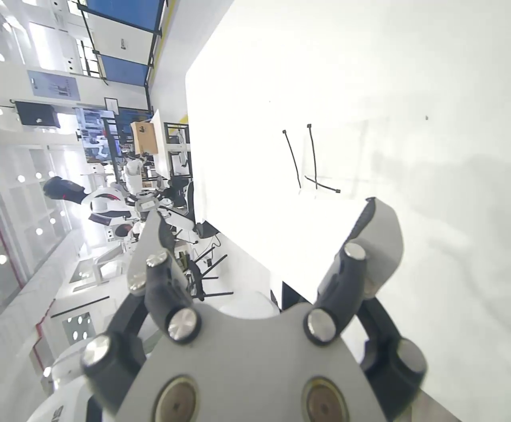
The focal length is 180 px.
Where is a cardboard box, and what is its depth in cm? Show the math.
Pixel: (144, 138)
Edges: (141, 121), (146, 152)
Apparent size = sqrt((146 - 141)^2 + (152 - 121)^2) = 31 px
True size: about 27.3 cm
Distance from the camera = focal length * true size / apparent size = 180 * 27.3 / 31 = 158.5 cm
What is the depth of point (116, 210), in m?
1.553
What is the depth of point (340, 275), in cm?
7.4
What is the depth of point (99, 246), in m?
4.518
